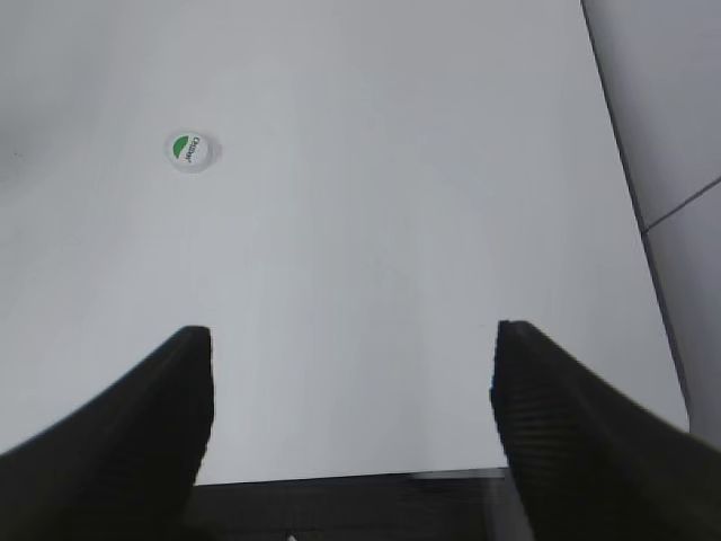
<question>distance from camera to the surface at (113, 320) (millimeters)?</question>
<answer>The surface at (113, 320) sits about 393 millimeters away.</answer>
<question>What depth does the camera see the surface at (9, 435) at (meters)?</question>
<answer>0.360 meters.</answer>
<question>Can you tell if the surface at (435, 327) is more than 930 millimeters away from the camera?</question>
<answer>no</answer>
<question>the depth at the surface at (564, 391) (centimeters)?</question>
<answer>Roughly 8.9 centimeters from the viewpoint.</answer>
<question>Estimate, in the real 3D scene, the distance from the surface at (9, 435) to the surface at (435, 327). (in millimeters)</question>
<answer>approx 294 millimeters</answer>
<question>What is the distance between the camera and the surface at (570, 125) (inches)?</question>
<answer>It's roughly 19.2 inches from the lens.</answer>
